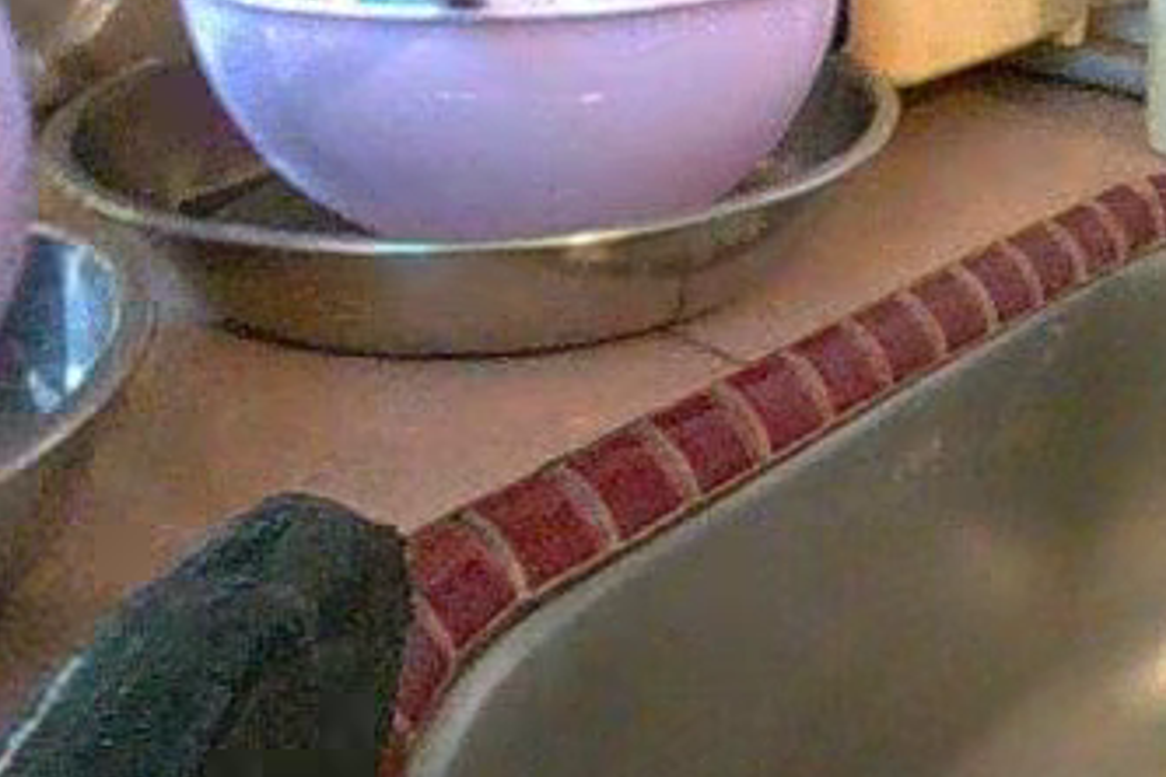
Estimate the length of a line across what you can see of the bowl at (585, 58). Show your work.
Real size ~ 12.1 cm
Endpoints: (209, 77), (824, 46)
Size in pixels = sqrt((824 - 209)**2 + (77 - 46)**2) = 616 px
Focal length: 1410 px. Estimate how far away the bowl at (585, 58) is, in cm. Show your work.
Depth = focal length * real size / size in pixels = 1410 * 12.1 / 616 = 27.7 cm
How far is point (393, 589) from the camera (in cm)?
9.2
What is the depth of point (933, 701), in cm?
33.6
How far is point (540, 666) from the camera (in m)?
0.222
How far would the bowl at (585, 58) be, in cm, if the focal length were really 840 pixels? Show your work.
Depth = focal length * real size / size in pixels = 840 * 12.1 / 616 = 16.5 cm
